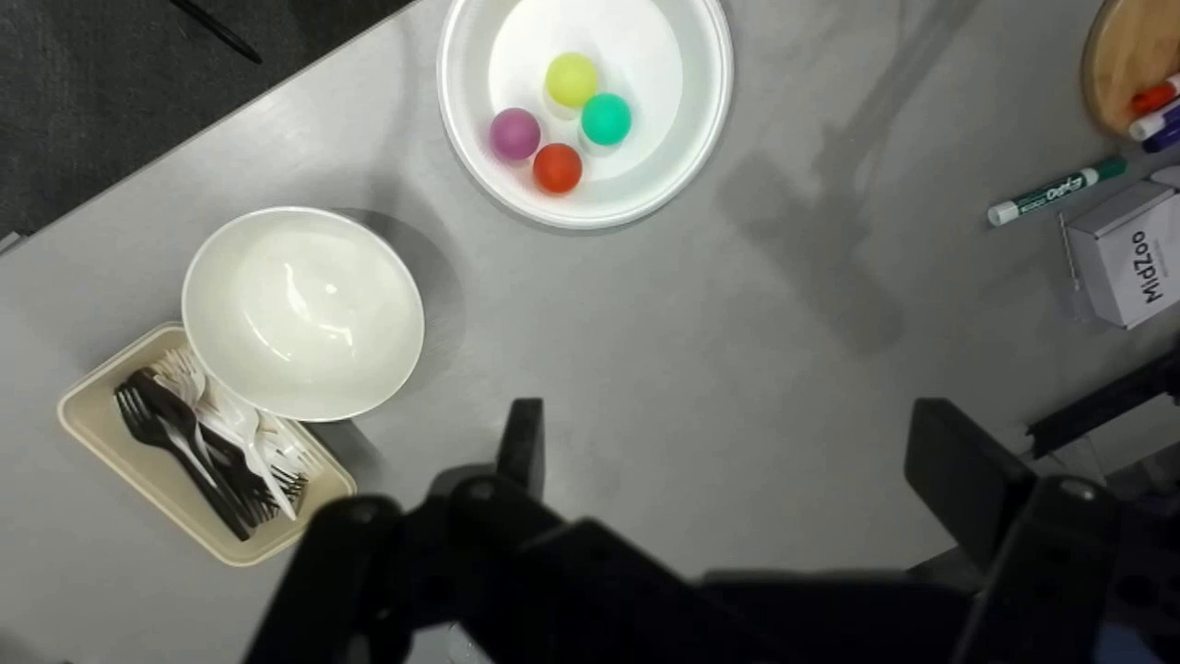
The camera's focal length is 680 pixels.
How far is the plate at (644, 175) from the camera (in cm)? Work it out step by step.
Real size ≈ 22.2 cm
Edges: (442, 115), (726, 115)
Size in the image = 726 − 442 = 284 px
Depth = focal length × real size / size in the image = 680 × 22.2 / 284 = 53.2 cm
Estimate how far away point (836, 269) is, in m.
0.620
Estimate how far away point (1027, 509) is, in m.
0.106
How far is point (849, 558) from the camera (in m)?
0.762
